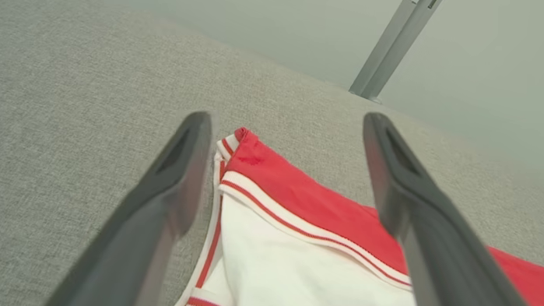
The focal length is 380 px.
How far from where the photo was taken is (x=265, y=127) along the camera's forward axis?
1.114 ft

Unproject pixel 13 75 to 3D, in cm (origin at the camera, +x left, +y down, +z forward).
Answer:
(18.6, -5.6, 26.8)

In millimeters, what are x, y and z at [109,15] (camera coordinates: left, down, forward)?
(169, -142, 381)

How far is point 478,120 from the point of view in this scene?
0.776m

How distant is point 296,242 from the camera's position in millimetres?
252

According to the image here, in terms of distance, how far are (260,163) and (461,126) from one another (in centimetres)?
64.9

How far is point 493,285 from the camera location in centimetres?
6.7

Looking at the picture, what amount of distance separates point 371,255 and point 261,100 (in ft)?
0.582

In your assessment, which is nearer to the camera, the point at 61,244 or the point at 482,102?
the point at 61,244

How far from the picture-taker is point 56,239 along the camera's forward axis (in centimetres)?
20.3

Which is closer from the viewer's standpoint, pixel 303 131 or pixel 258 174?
pixel 258 174

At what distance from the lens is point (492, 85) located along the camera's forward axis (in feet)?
2.377

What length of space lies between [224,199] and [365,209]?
11.4cm

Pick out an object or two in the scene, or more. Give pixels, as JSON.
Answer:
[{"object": "white panel", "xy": [307, 303]}]

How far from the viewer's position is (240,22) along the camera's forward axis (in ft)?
2.184

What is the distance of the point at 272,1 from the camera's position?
2.096 ft

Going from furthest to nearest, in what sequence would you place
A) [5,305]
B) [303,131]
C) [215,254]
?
[303,131]
[215,254]
[5,305]

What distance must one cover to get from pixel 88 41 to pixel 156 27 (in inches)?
3.52
